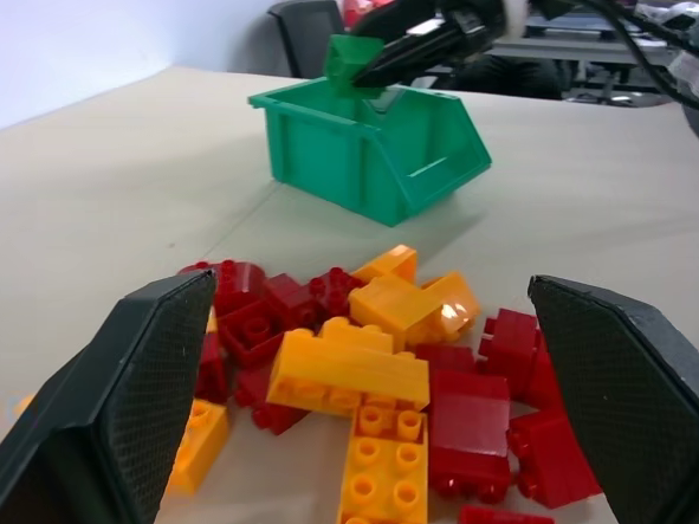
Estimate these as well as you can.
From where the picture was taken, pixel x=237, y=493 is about 18.5 cm away.
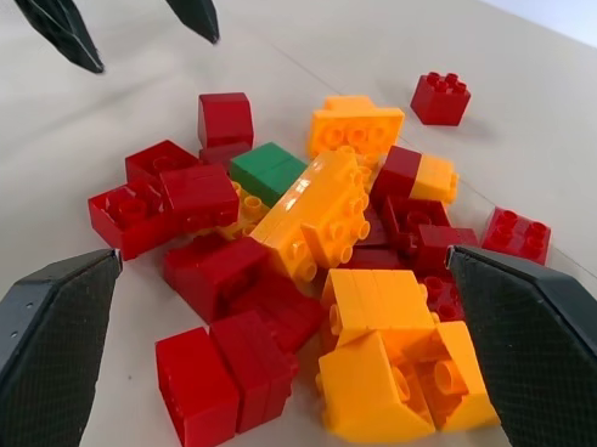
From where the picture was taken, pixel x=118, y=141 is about 30.6 cm away.
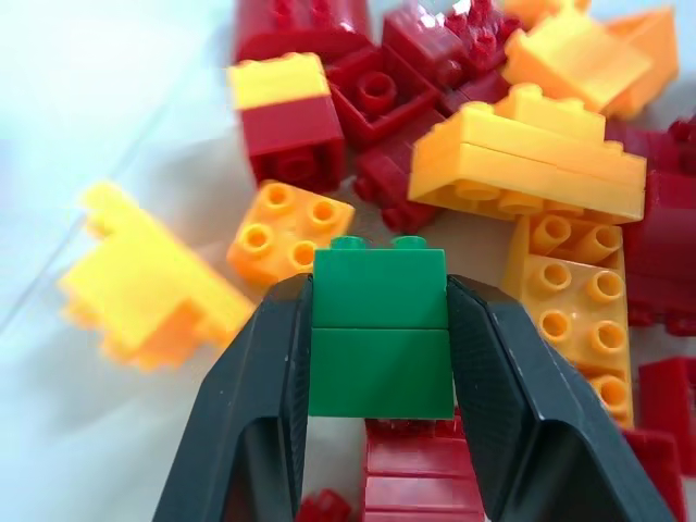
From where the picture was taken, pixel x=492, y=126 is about 11.2 cm away.
